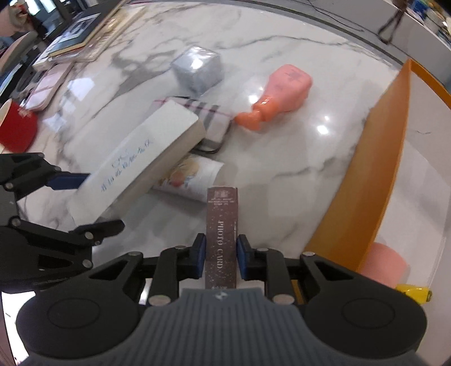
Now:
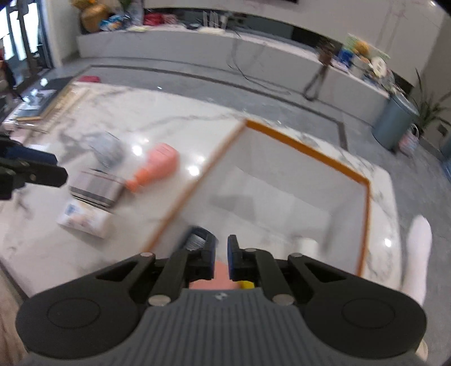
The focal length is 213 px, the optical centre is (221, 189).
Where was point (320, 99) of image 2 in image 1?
[394, 44]
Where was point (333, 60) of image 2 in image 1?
[408, 8]
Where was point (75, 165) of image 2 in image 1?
[144, 94]
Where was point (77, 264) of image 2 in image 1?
[163, 243]
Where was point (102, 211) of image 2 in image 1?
[207, 161]
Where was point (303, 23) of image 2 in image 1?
out of view
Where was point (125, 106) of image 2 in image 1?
[204, 20]
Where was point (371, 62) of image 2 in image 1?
[445, 20]
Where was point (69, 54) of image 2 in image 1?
out of view
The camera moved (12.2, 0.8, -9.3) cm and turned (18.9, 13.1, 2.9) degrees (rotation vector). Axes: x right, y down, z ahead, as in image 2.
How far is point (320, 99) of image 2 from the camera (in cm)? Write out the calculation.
Same point in image 1: (394, 44)
Lens distortion: too large to triangulate
Depth ≈ 137.6 cm
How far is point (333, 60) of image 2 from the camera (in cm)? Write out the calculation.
Same point in image 1: (408, 8)
Lens distortion: too large to triangulate
Depth ≈ 121.7 cm
